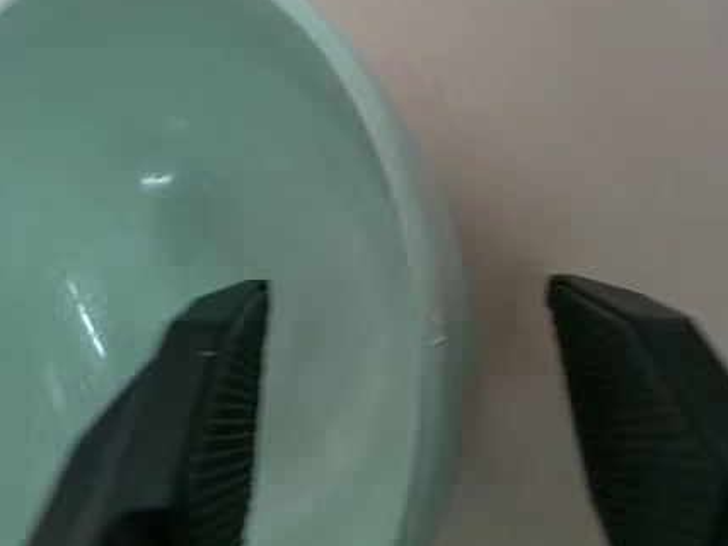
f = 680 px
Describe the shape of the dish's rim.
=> The visible part of the rim is a smooth, rounded curve.
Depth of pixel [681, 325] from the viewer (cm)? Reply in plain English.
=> 7.6 cm, roughly.
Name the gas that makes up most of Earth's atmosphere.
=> Nitrogen
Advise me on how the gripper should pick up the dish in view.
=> Pinch its rim gently with one finger inside and one outside, then lift it slowly and keep it level.
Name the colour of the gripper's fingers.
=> Black
